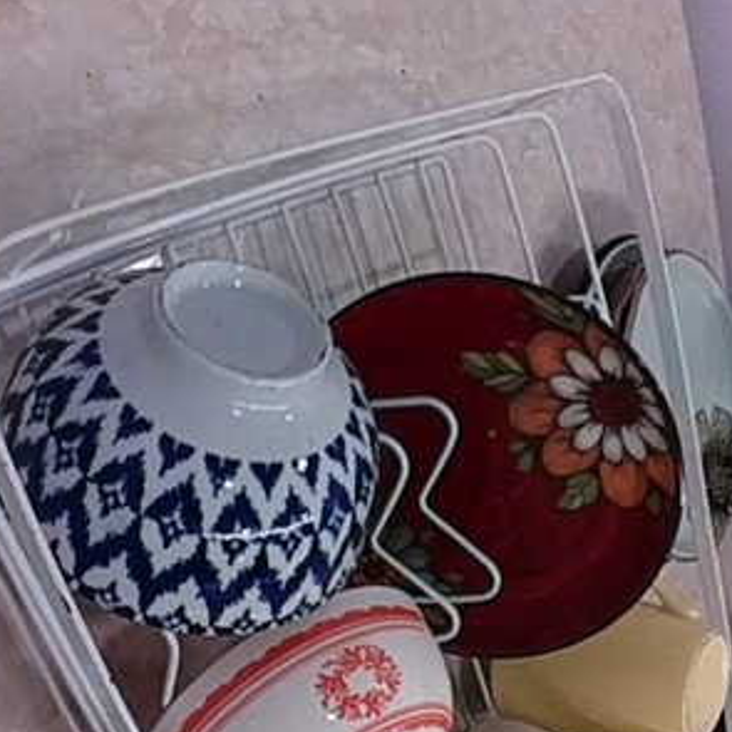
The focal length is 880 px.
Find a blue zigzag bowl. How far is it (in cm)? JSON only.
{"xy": [187, 420], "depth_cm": 19.6}
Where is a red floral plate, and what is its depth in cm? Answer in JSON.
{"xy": [562, 482], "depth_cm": 31.3}
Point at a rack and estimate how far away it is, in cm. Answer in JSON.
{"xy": [467, 189], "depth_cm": 46.1}
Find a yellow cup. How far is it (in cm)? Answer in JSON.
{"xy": [643, 686], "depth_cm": 38.3}
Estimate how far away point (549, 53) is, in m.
0.53
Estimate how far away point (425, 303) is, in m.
0.31
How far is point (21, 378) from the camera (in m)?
0.21
